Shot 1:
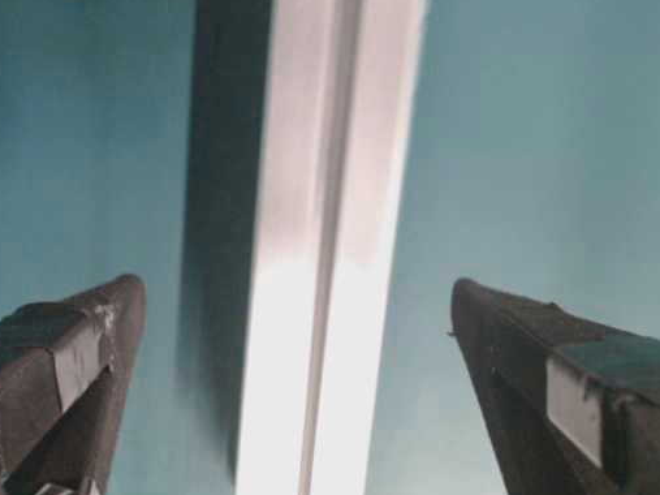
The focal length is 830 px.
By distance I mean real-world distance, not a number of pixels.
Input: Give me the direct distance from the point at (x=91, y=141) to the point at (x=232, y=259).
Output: 50 mm.
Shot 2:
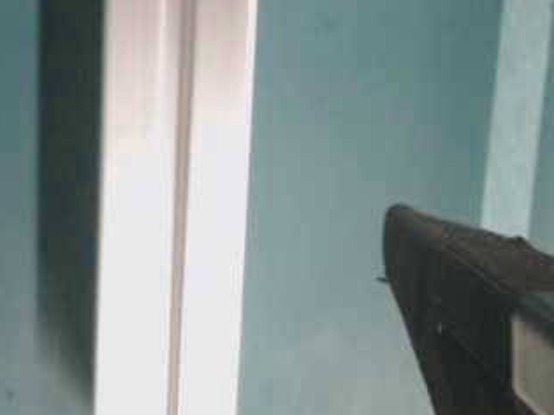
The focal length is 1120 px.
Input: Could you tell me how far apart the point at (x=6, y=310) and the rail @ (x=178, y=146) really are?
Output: 92 mm.
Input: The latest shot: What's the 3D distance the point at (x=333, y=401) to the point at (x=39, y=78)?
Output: 111 mm.
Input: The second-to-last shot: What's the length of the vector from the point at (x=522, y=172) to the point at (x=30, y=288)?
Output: 142 mm.
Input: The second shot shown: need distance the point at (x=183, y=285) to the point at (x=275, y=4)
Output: 81 mm.
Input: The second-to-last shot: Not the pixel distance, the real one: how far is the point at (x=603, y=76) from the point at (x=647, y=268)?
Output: 57 mm.
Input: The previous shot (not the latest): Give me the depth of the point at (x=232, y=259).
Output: 233 mm.
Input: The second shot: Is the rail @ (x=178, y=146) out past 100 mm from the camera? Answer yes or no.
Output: Yes.
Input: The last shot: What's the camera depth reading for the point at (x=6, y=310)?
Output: 283 mm.
